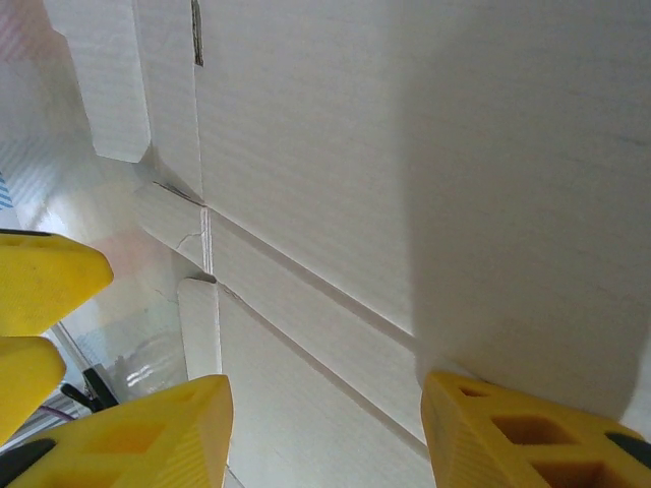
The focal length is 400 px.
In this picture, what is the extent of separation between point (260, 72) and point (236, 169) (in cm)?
3.0

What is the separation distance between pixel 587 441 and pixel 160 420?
0.070 meters

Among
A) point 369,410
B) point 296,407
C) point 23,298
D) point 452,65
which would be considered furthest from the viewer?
point 23,298

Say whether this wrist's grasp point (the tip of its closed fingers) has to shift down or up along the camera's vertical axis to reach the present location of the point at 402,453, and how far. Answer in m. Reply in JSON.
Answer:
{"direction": "down", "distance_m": 0.022}

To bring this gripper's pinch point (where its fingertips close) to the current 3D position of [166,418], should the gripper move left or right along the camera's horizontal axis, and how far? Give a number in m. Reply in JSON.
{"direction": "left", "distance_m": 0.029}

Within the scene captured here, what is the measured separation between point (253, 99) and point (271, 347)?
82 mm

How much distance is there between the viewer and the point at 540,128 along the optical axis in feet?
0.197

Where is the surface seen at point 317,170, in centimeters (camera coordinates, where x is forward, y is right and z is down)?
(9.4, -0.1, -1.8)

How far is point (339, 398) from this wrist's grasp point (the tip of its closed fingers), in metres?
0.031

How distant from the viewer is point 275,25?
8.8cm

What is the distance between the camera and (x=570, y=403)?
72 mm

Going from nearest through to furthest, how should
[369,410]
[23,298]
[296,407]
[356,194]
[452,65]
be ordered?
1. [452,65]
2. [356,194]
3. [369,410]
4. [296,407]
5. [23,298]

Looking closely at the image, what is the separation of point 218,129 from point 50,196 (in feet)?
0.835

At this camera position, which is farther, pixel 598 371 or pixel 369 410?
pixel 369 410

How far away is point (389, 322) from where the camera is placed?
0.095 meters

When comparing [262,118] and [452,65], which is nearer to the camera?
[452,65]

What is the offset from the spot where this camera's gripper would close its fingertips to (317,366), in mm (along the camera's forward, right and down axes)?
(31, -2, 2)

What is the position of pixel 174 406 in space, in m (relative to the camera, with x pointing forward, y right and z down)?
(0.074, -0.027, 0.030)

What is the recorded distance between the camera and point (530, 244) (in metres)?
0.067

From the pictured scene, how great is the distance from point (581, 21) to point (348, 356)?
88 millimetres

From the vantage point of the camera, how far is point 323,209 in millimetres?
97

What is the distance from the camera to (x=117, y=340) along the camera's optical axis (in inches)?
12.09

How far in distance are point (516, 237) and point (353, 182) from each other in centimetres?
3.5

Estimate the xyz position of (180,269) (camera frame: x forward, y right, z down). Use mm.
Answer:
(174, -61, 11)

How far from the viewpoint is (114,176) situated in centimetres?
18.9

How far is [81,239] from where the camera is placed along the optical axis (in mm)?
277
